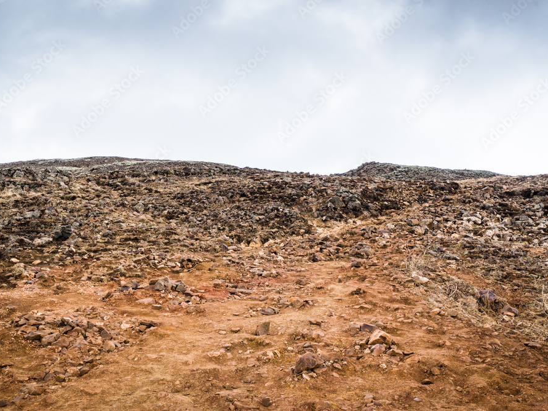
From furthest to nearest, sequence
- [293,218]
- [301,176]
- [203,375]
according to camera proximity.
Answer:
[301,176]
[293,218]
[203,375]

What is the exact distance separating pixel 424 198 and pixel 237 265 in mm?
7934

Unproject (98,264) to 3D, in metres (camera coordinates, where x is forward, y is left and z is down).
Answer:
(6.50, 3.43, 1.15)

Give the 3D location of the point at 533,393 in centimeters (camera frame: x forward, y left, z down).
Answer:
(272, -209, 152)

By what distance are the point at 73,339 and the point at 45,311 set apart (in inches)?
41.8

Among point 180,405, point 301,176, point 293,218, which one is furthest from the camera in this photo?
point 301,176

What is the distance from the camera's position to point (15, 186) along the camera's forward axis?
11.0 metres

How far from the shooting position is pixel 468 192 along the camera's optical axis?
40.6ft

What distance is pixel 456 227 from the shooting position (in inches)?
361

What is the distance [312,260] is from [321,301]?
8.45 feet

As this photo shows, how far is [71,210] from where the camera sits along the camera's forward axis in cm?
946

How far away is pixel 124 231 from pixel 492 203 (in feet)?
35.9

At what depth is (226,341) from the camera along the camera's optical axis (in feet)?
12.9

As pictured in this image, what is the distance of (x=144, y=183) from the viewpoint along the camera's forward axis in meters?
13.5

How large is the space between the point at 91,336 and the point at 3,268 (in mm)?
3319

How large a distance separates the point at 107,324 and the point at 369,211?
28.9ft

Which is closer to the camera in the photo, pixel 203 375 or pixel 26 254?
pixel 203 375

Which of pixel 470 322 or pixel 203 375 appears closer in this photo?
pixel 203 375

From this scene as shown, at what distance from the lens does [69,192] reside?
11.1m

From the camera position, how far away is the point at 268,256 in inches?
317

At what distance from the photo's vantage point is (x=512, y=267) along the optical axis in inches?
247

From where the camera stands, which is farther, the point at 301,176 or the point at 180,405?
the point at 301,176

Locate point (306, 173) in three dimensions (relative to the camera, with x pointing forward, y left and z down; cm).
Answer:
(1532, -149, -145)
